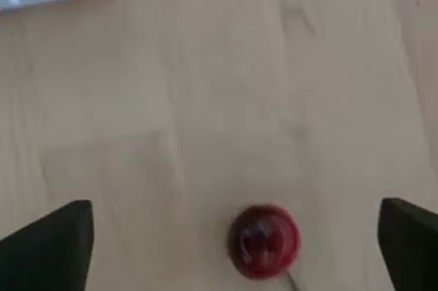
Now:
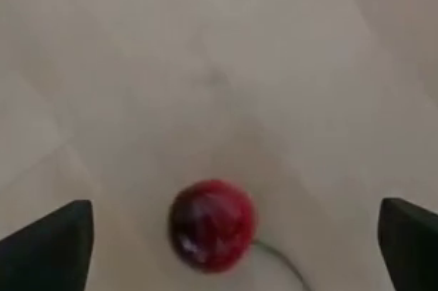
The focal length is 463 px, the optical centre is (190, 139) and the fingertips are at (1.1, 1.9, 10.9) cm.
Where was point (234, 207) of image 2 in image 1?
[287, 232]
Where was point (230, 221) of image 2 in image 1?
[280, 242]
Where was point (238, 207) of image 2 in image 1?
[289, 233]
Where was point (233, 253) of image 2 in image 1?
[271, 268]
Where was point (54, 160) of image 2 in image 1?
[155, 138]
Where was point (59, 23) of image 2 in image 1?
[204, 39]
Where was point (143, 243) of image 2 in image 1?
[199, 235]
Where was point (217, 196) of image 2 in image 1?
[278, 219]
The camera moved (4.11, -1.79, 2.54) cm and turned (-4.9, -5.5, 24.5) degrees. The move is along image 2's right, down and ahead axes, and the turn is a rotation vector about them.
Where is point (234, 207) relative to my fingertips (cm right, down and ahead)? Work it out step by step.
Match in image 1: (287, 232)
Lens distortion: small
Without the rotation = (287, 232) rotated by (4.9, 5.5, -24.5) degrees = (354, 136)
Disparity in x = 354 − 234 = 120 px
Pixels from centre = 354 − 190 = 164 px
Depth = (focal length × move right − pixels from centre × move ahead) / disparity = (463 × 4.11 − 164 × 2.54) / 120 = (1902.93 − 416.56) / 120 = 1486.37 / 120 = 12.4 cm
Right of the camera = (x − centre x) × depth / focal length = (234 − 190) × 12.4 / 463 = 1.2 cm
Down from the camera = (y − centre y) × depth / focal length = (207 − 139) × 12.4 / 463 = 1.8 cm
From the fingertips = (right, down, depth) − fingertips = (1.2, 1.8, 12.4) − (1.1, 1.9, 10.9) = (0.1, -0.1, 1.5) cm
Would closing now pinch that exact spot? maybe
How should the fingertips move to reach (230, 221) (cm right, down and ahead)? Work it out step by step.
Match in image 1: (280, 242)
Lens distortion: small
Without the rotation = (280, 242) rotated by (4.9, 5.5, -24.5) degrees = (352, 148)
Disparity in x = 352 − 230 = 122 px
Pixels from centre = 352 − 190 = 162 px
Depth = (focal length × move right − pixels from centre × move ahead) / disparity = (463 × 4.11 − 162 × 2.54) / 122 = (1902.93 − 411.48) / 122 = 1491.45 / 122 = 12.2 cm
Right of the camera = (x − centre x) × depth / focal length = (230 − 190) × 12.2 / 463 = 1.1 cm
Down from the camera = (y − centre y) × depth / focal length = (221 − 139) × 12.2 / 463 = 2.2 cm
From the fingertips = (right, down, depth) − fingertips = (1.1, 2.2, 12.2) − (1.1, 1.9, 10.9) = (0.0, 0.3, 1.3) cm
Would closing now pinch that exact spot? maybe
